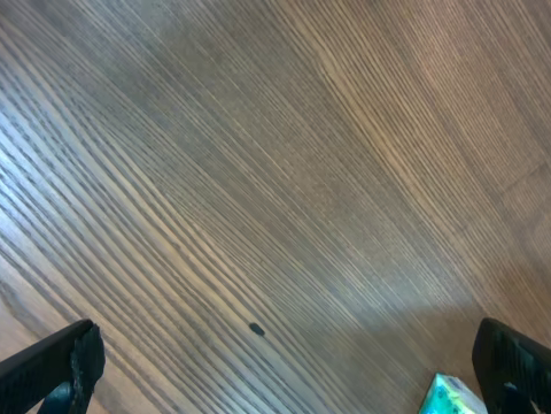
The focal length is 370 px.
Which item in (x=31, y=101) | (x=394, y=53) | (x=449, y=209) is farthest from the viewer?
(x=449, y=209)

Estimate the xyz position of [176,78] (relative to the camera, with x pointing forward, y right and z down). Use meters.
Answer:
(0.220, -0.058, -0.075)

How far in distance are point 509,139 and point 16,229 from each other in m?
0.329

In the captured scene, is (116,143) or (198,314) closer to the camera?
(116,143)

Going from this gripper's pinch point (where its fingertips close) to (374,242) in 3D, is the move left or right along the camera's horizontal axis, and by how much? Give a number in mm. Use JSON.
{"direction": "right", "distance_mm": 68}

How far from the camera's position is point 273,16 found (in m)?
0.220

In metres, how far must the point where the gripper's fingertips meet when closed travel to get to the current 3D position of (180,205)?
0.158

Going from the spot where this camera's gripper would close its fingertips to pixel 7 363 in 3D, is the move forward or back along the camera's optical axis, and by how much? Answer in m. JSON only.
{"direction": "back", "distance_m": 0.024}

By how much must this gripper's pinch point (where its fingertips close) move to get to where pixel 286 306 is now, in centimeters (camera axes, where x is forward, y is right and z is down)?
(16.7, 0.5, 3.6)

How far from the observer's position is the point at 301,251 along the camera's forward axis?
25.5 centimetres

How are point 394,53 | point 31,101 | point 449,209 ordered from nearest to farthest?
1. point 31,101
2. point 394,53
3. point 449,209

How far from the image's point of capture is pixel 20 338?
0.240 metres

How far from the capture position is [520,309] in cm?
29.3

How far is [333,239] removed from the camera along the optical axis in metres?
0.256

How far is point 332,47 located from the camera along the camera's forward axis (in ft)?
0.750

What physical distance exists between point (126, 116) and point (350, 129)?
0.451 feet

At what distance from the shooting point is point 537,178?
27.0 cm

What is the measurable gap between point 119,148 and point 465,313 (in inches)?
10.86

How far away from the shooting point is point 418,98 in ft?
0.799

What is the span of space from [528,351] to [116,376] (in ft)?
0.843

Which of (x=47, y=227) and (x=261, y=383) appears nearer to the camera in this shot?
(x=47, y=227)

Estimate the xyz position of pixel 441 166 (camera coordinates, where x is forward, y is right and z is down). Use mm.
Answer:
(256, 116, -28)

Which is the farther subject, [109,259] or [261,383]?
[261,383]

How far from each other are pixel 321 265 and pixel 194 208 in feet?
0.310

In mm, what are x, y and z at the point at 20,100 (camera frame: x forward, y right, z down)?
(211, -142, -59)

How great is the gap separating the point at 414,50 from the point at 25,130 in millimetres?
240

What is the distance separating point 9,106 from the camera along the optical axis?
0.211 metres
